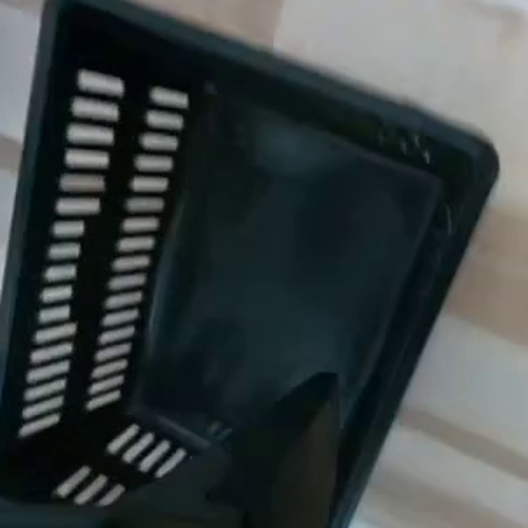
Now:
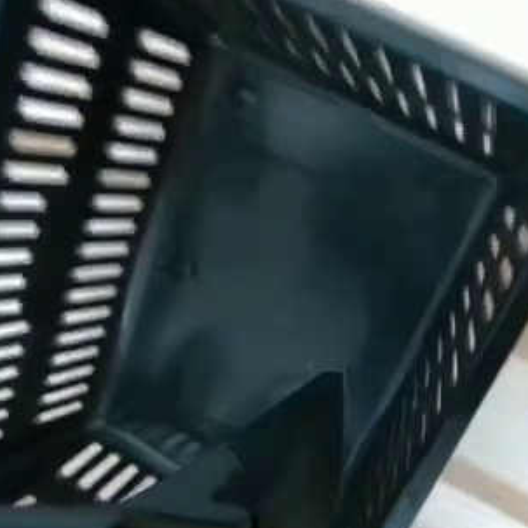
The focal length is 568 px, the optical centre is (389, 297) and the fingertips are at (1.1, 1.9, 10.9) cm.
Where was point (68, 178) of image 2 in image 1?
[102, 208]
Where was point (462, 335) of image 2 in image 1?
[414, 312]
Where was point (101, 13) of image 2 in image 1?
[122, 79]
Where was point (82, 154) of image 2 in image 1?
[112, 187]
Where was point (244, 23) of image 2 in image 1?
[231, 74]
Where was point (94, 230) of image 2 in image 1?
[124, 248]
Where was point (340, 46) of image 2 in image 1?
[296, 93]
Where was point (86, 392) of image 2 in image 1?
[123, 383]
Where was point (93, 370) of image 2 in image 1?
[127, 363]
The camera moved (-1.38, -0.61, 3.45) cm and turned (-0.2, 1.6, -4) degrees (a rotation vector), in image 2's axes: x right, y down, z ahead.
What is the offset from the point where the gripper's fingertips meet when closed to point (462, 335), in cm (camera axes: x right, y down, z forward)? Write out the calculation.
Same point in image 1: (414, 312)
Lens distortion: small
With the camera's turn undone = (414, 312) rotated by (0.2, -1.6, 4) degrees = (397, 311)
Shift in x = 397 - 462 = -65 px
Pixels from centre = 397 - 389 = 8 px
Depth = (focal length * move right - pixels from centre * move ahead) / shift = (568 * (-1.38) - 8 * 3.45) / (-65) = (-783.84 - 27.6) / (-65) = -811.44 / (-65) = 12.5 cm
Right of the camera = (x - centre x) * depth / focal length = (462 - 389) * 12.5 / 568 = 1.6 cm
Down from the camera = (y - centre y) * depth / focal length = (335 - 297) * 12.5 / 568 = 0.8 cm
Offset = (right, down, depth) - fingertips = (1.6, 0.8, 12.5) - (1.1, 1.9, 10.9) = (0.5, -1.1, 1.6) cm
Is that point where the fingertips would close? no
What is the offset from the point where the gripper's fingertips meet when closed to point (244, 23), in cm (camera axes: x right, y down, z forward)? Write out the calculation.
Same point in image 1: (231, 74)
Lens distortion: small
With the camera's turn undone = (231, 74) rotated by (0.2, -1.6, 4) degrees = (230, 59)
Shift in y = 59 - 23 = 36 px
Pixels from centre = 59 - 297 = -238 px
Depth = (focal length * move down - pixels from centre * move ahead) / shift = (568 * (-0.61) - (-238) * 3.45) / 36 = (-346.48 - (-821.1)) / 36 = 474.62 / 36 = 13.2 cm
Right of the camera = (x - centre x) * depth / focal length = (244 - 389) * 13.2 / 568 = -3.4 cm
Down from the camera = (y - centre y) * depth / focal length = (23 - 297) * 13.2 / 568 = -6.4 cm
Offset = (right, down, depth) - fingertips = (-3.4, -6.4, 13.2) - (1.1, 1.9, 10.9) = (-4.5, -8.3, 2.3) cm
Is that point where the fingertips would close? no
